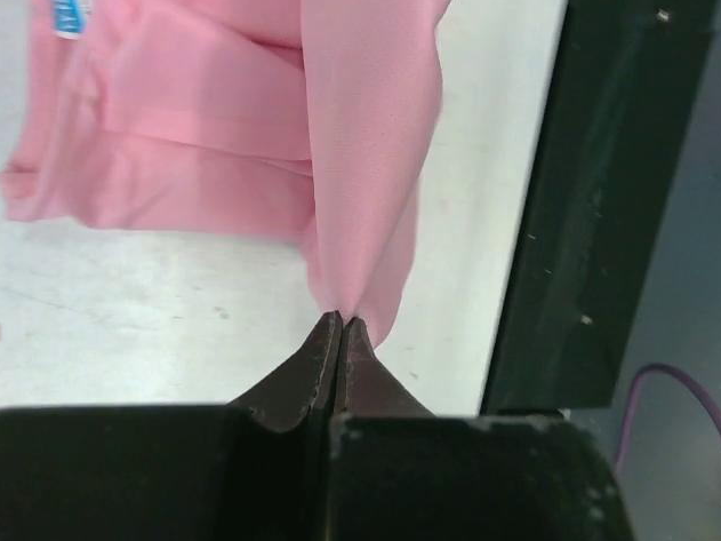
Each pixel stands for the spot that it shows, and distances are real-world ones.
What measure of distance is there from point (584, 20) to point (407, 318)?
9.90 inches

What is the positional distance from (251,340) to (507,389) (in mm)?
220

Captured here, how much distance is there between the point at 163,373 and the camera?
0.982 ft

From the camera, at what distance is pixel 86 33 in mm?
238

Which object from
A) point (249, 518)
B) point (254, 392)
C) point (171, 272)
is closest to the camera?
point (249, 518)

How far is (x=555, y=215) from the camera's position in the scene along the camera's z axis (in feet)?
1.165

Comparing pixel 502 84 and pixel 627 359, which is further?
pixel 627 359

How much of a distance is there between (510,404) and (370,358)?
32.5cm

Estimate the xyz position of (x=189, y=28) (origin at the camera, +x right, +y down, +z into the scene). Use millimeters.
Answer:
(-93, -132, 243)

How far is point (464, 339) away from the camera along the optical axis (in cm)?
36.1

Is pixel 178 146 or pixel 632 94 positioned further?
pixel 632 94

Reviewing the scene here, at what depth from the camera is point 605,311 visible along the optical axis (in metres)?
0.393

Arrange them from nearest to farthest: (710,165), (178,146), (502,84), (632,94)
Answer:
(178,146) → (502,84) → (632,94) → (710,165)

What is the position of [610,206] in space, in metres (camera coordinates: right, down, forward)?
(0.206, -0.053, 0.367)

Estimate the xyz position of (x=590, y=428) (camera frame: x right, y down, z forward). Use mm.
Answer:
(219, 150, 424)

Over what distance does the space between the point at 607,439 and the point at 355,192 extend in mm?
427

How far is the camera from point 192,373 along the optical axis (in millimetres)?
305

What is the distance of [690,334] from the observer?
433 mm

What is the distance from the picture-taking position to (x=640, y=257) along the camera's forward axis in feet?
1.278

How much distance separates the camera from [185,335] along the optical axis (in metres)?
0.298

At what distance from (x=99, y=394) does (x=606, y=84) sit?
1.390 ft

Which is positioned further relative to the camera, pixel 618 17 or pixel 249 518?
pixel 618 17

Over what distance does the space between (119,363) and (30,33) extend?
0.194 m
